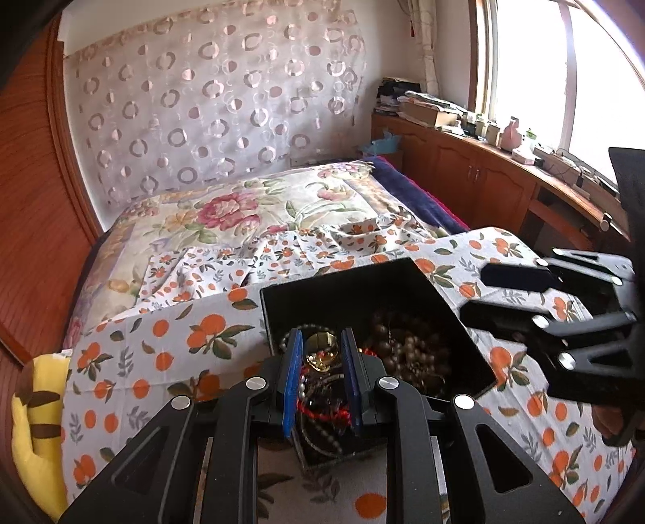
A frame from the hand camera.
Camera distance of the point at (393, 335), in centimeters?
18.7

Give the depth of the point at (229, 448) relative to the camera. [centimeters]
4.8

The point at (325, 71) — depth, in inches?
56.8

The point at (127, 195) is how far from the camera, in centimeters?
146.2

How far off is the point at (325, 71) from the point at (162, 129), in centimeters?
129.9

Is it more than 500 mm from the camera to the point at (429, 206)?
Yes.

